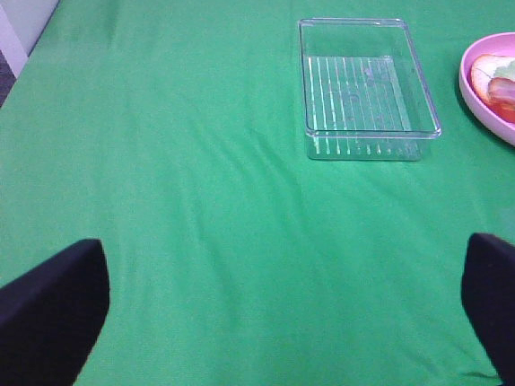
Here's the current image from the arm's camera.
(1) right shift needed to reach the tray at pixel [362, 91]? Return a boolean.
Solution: true
